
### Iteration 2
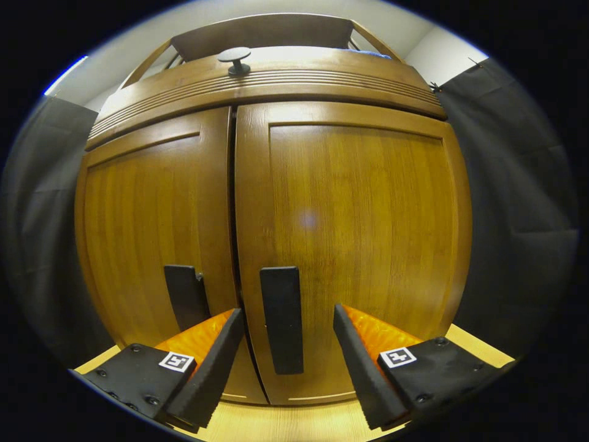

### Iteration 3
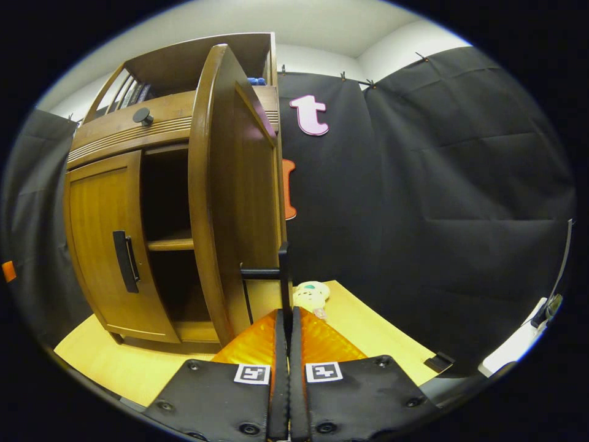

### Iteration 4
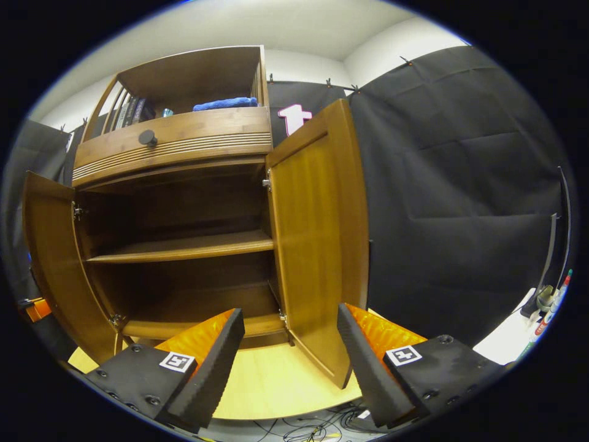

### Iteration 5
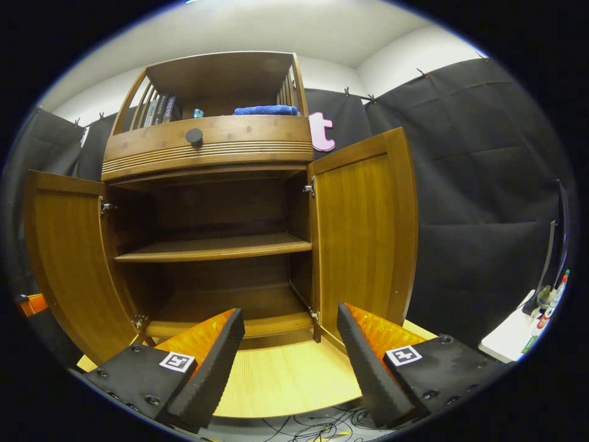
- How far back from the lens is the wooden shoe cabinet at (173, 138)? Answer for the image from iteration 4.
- It's roughly 0.35 metres from the lens.
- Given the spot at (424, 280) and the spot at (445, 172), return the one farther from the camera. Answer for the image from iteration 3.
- the spot at (424, 280)
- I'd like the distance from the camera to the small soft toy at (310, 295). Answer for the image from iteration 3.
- Looks like 0.71 metres.
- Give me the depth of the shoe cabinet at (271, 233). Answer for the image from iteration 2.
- The depth is 0.17 metres.
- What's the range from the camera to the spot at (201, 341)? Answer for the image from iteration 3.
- Around 0.38 metres.
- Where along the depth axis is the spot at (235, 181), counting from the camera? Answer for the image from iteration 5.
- About 0.78 metres.
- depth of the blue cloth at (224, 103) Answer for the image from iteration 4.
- It's about 0.41 metres away.
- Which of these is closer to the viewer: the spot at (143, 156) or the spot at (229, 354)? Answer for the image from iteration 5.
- That would be the spot at (229, 354).
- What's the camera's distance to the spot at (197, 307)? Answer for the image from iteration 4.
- Maybe 0.61 metres.
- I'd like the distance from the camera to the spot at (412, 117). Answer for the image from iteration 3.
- Looks like 0.77 metres.
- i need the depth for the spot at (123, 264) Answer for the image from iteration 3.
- The camera is 0.27 metres from the spot at (123, 264).
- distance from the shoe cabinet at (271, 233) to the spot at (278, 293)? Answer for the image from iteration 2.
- Somewhere around 0.06 metres.
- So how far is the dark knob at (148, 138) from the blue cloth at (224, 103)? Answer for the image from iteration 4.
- Straight line: 0.23 metres.
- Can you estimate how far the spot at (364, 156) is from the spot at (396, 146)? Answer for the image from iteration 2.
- I'd say 0.04 metres.
